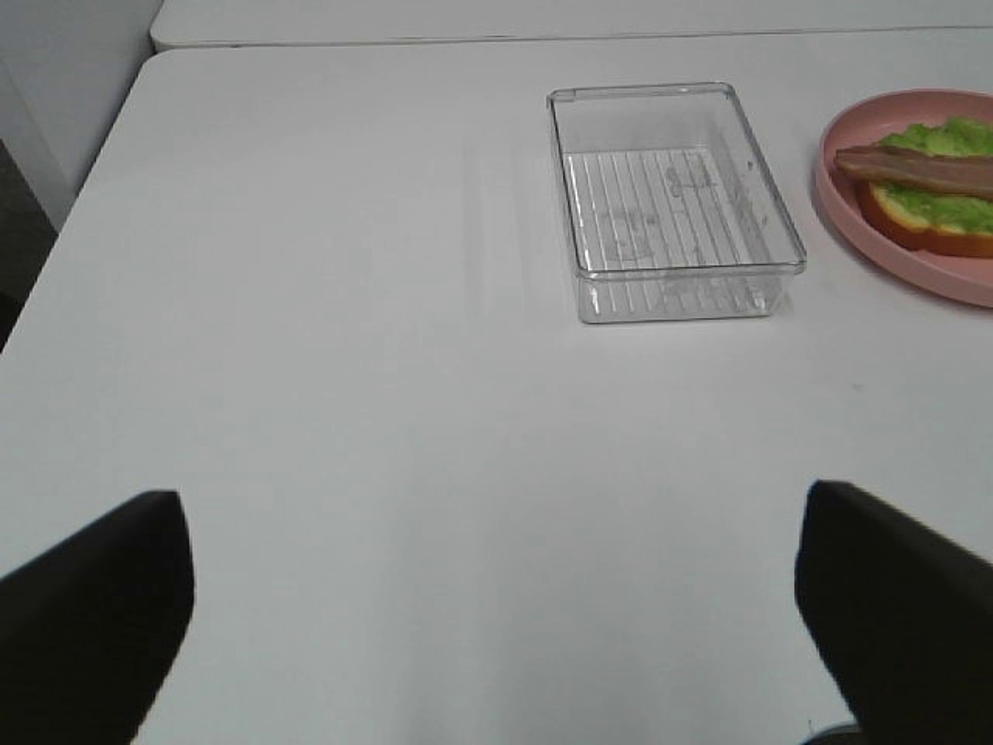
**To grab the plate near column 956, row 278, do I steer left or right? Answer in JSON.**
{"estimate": "right"}

